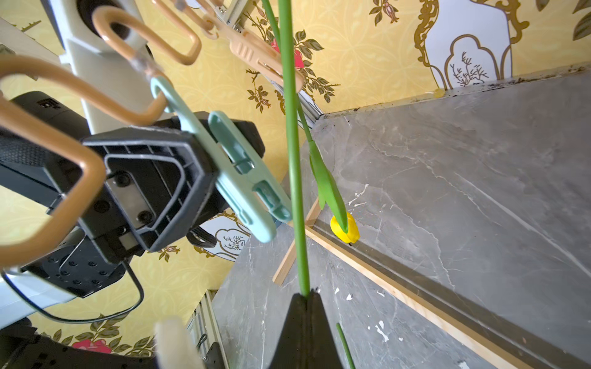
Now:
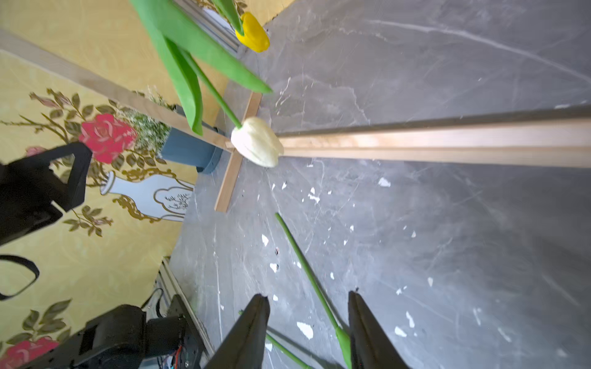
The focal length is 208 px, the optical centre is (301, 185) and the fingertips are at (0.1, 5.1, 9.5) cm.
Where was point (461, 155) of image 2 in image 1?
out of view
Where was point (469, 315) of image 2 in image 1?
out of view
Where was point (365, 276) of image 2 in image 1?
out of view
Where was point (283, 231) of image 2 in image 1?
[343, 347]
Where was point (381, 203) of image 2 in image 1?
out of view
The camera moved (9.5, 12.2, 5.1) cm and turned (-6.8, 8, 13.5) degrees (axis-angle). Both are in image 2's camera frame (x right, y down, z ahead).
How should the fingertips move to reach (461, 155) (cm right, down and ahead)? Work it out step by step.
Match in image 1: out of view, so can't triangulate
Depth ≈ 17.4 cm
Right of the camera = (x − centre x) × depth / focal length = (461 − 301) × 17.4 / 208 = 13.4 cm
Down from the camera = (y − centre y) × depth / focal length = (155 − 185) × 17.4 / 208 = -2.5 cm
Offset = (right, down, depth) − fingertips = (13.4, -2.5, 17.4) − (0.1, 5.1, 9.5) = (13.3, -7.6, 7.9) cm
Between the fingers? no
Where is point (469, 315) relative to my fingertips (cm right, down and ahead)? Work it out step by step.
Match in image 1: out of view, so can't triangulate
Depth ≈ 15.3 cm
Right of the camera ≈ 12.4 cm
Down from the camera ≈ 8.9 cm
Offset = (right, down, depth) − fingertips = (12.4, 8.9, 15.3) − (0.1, 5.1, 9.5) = (12.3, 3.8, 5.8) cm
Between the fingers? no
